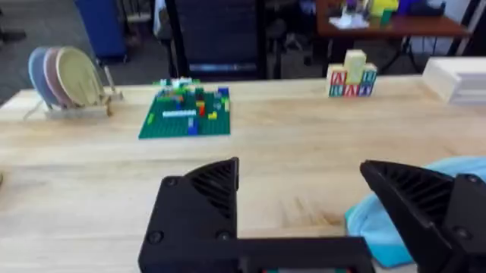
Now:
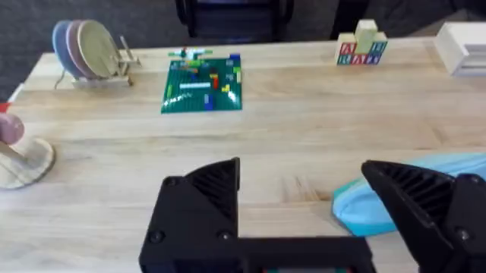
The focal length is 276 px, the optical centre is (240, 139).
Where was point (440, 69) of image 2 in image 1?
[434, 99]
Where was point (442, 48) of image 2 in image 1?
[432, 81]
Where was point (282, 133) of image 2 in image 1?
[277, 155]
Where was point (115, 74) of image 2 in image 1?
[94, 104]
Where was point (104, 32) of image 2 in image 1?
[86, 61]
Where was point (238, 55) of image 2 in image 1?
[226, 88]
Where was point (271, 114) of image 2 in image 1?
[263, 138]
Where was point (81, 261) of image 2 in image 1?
out of view
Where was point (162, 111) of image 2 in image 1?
[141, 137]
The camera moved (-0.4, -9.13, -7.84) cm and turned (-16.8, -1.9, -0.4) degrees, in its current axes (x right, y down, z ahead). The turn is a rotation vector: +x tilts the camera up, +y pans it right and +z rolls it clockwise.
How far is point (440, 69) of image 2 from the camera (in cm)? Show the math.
In image 1: (434, 99)
Lens distortion: small
Without the rotation = (434, 99) rotated by (16.8, 1.9, 0.4) degrees = (468, 9)
Disparity in y = 9 - 69 = -60 px
Pixels from centre = 9 - 139 = -130 px
Depth = (focal length * move down - pixels from centre * move ahead) / disparity = (276 * (-9.13) - (-130) * (-7.84)) / (-60) = (-2519.88 - 1019.2) / (-60) = -3539.08 / (-60) = 59.0 cm
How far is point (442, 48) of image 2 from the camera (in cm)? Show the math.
In image 1: (432, 81)
Lens distortion: small
Without the rotation = (432, 81) rotated by (16.8, 1.9, 0.4) degrees = (470, -13)
Disparity in y = -13 - 48 = -61 px
Pixels from centre = -13 - 139 = -152 px
Depth = (focal length * move down - pixels from centre * move ahead) / disparity = (276 * (-9.13) - (-152) * (-7.84)) / (-61) = (-2519.88 - 1191.68) / (-61) = -3711.56 / (-61) = 60.8 cm
